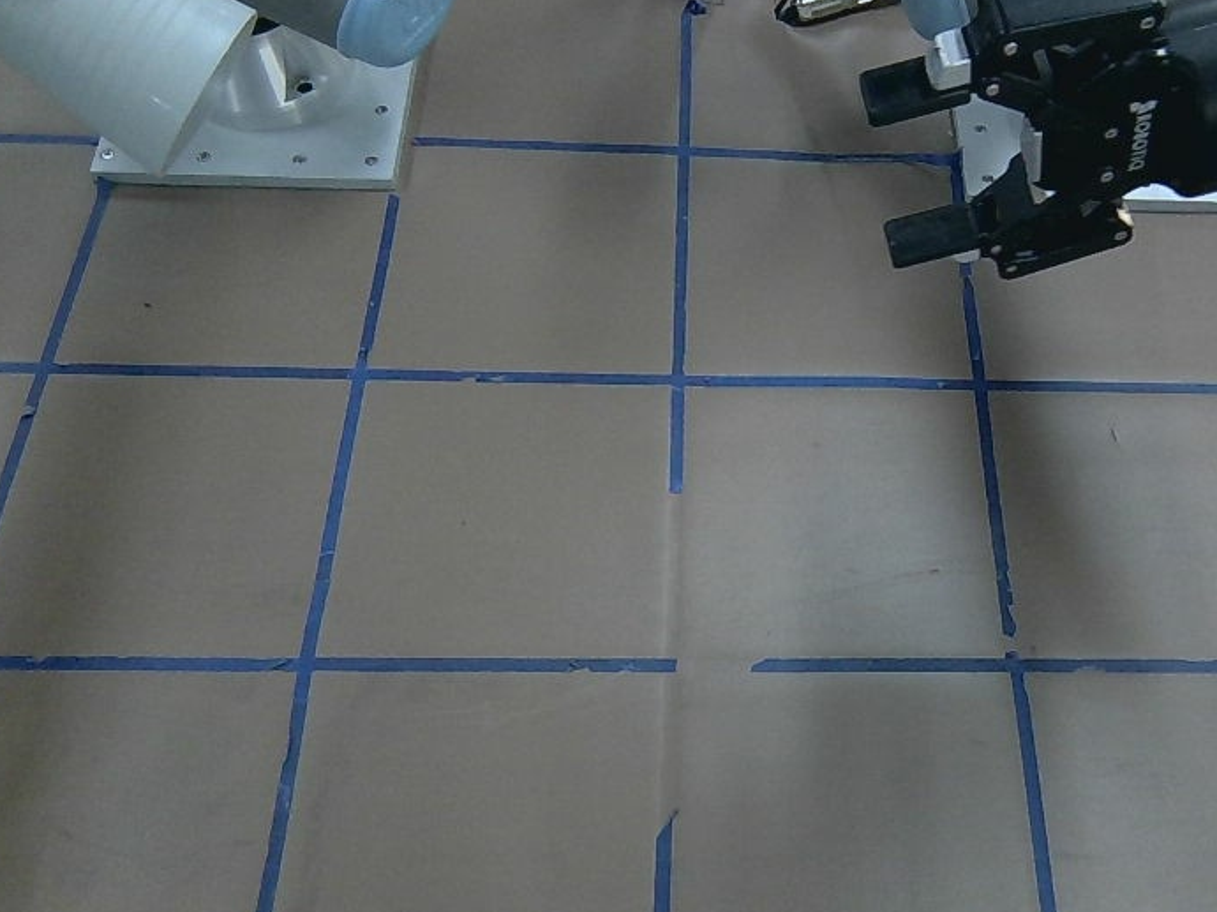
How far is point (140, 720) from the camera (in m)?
0.82
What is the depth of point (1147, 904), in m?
0.79
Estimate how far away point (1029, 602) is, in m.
0.89
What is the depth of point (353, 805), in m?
0.80
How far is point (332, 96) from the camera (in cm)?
107.7
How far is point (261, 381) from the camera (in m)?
0.95
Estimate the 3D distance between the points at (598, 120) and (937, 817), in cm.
67.4
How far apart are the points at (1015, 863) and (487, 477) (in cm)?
46.3
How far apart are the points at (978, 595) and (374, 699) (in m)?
0.43
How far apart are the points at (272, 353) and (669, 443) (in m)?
0.32
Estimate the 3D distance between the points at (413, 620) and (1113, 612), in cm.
50.0
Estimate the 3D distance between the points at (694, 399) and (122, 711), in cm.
45.4
